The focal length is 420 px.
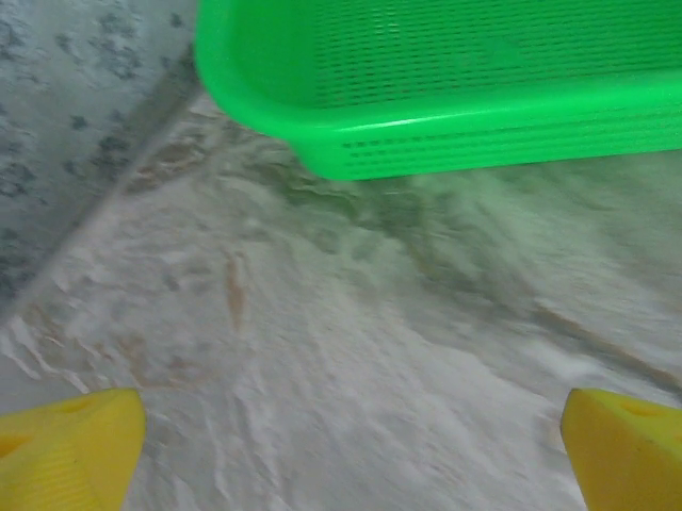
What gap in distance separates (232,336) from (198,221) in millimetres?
82

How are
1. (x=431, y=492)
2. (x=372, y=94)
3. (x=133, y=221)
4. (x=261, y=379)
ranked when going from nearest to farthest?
1. (x=431, y=492)
2. (x=261, y=379)
3. (x=133, y=221)
4. (x=372, y=94)

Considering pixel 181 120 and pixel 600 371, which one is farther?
pixel 181 120

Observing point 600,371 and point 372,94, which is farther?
point 372,94

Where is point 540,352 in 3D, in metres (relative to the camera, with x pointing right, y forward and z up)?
(0.106, 0.226, -0.053)

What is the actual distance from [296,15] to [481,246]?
0.702 feet

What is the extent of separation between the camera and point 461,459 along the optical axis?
208 millimetres

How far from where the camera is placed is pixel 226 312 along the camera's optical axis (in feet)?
0.81

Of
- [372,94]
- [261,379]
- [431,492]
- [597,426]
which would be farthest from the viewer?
[372,94]

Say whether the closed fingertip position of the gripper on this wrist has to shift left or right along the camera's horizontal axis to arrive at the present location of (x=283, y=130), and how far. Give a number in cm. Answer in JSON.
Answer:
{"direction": "left", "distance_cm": 2.9}

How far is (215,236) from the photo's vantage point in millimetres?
267

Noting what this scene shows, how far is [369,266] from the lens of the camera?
0.25 meters

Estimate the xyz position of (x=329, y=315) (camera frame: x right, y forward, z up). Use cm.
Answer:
(-0.9, 24.2, -3.4)

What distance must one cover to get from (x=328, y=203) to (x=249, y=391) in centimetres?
12.3

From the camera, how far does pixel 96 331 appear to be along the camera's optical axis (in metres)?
0.25

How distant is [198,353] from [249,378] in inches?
1.34

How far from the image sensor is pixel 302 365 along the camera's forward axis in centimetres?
23.2

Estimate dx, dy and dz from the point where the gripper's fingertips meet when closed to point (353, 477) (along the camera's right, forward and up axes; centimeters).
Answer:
(0.2, 11.5, -7.6)

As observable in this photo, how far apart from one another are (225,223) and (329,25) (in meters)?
0.18

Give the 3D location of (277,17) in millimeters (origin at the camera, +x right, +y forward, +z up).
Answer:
(-44, 268, 154)

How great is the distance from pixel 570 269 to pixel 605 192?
61mm

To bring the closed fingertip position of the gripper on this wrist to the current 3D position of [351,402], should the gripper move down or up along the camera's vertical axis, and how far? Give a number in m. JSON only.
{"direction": "down", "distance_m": 0.043}

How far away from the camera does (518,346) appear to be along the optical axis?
22.8 centimetres

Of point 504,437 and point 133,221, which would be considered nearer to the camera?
point 504,437

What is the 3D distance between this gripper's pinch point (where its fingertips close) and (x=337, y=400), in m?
0.14

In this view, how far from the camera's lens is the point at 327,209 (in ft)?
0.88

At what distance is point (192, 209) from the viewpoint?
0.28 metres
